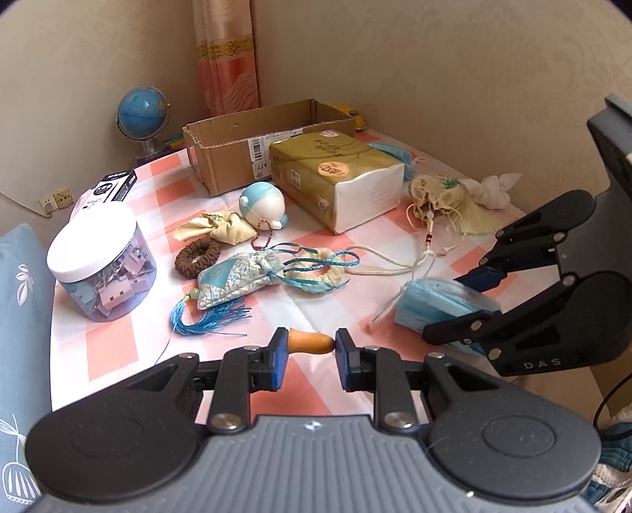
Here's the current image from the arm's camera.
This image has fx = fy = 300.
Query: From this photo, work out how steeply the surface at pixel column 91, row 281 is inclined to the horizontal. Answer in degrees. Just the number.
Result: 81
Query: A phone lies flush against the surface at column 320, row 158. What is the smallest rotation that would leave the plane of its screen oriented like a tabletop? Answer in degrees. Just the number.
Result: 2
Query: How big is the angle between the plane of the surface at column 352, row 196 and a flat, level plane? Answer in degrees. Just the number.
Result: 90
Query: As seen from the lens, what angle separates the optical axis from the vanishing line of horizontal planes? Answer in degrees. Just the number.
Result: 43
